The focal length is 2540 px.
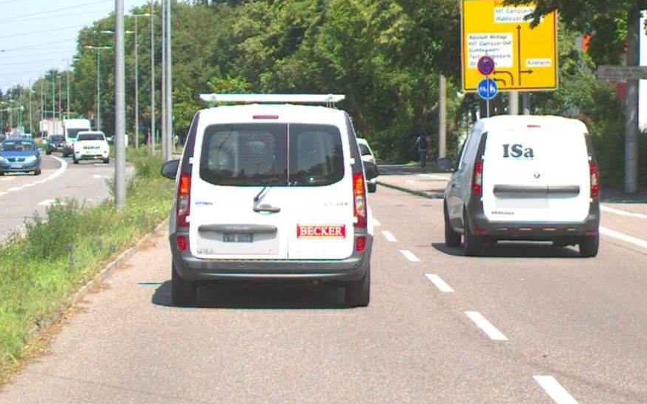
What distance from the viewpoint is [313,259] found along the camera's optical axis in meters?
21.2

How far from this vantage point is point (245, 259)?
21.2 meters

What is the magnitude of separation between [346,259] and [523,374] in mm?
5032

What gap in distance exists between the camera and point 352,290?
71.9ft

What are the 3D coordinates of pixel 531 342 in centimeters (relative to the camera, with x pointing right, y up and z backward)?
(156, -104, -1911)

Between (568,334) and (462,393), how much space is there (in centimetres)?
464

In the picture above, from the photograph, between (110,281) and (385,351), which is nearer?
(385,351)

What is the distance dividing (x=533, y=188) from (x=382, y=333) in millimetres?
11871

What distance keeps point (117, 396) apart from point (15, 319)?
323 cm

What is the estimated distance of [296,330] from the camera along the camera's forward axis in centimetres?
1988

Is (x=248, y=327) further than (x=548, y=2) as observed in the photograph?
No

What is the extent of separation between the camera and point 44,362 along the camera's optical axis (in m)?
16.7

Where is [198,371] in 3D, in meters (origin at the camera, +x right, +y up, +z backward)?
(-0.81, -1.09, -16.44)

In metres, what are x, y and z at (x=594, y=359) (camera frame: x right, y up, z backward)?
(1.88, -1.08, -17.64)

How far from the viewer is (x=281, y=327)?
2017 centimetres

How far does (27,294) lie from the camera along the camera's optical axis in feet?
67.6

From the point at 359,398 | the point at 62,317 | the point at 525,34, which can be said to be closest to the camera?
the point at 359,398

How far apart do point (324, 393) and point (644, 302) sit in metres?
9.07

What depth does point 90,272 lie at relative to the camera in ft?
75.9

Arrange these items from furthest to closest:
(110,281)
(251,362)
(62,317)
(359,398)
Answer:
(110,281) > (62,317) > (251,362) > (359,398)

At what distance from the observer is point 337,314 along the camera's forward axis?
2163 centimetres

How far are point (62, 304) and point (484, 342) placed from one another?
3497 mm
